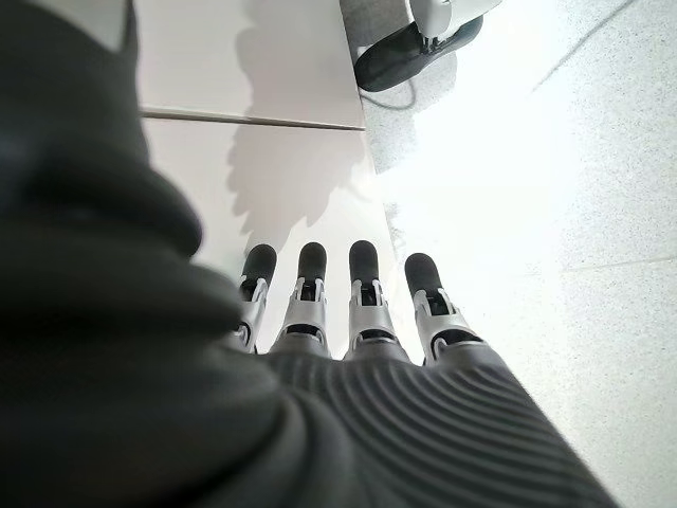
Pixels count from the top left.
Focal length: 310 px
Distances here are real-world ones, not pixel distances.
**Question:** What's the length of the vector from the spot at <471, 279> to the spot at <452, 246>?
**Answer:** 67 mm

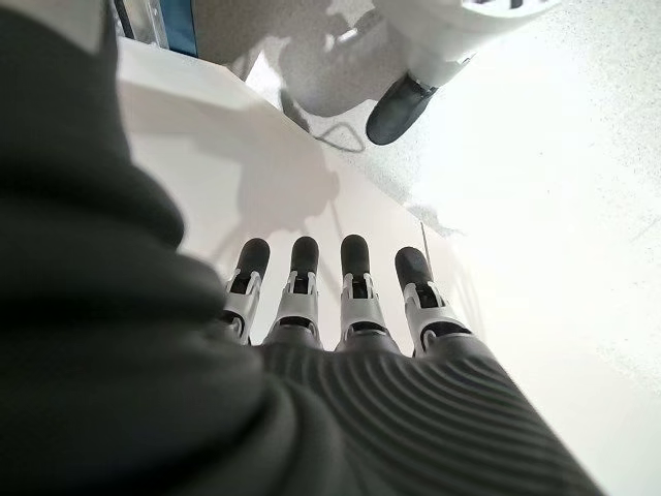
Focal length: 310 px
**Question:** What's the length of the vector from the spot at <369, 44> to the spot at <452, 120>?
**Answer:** 177 mm

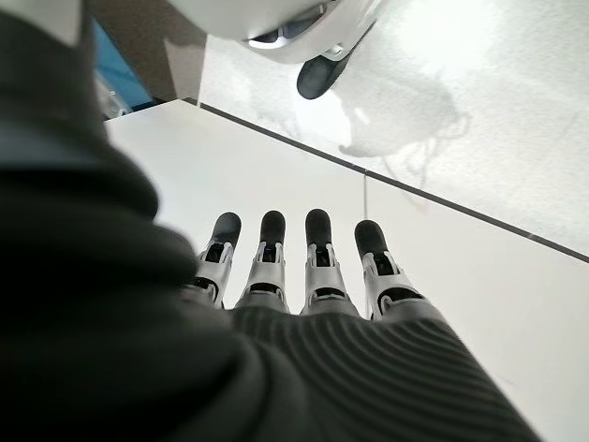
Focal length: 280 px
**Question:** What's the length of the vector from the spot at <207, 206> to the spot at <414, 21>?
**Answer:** 460 mm

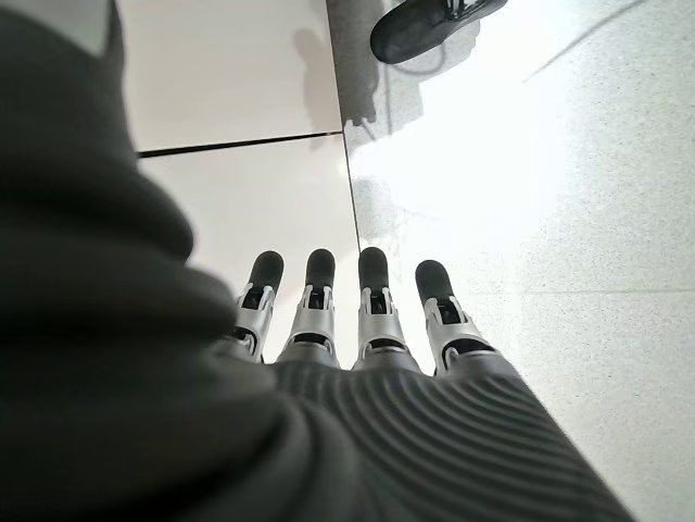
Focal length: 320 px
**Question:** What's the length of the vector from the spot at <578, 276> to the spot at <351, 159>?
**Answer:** 382 mm

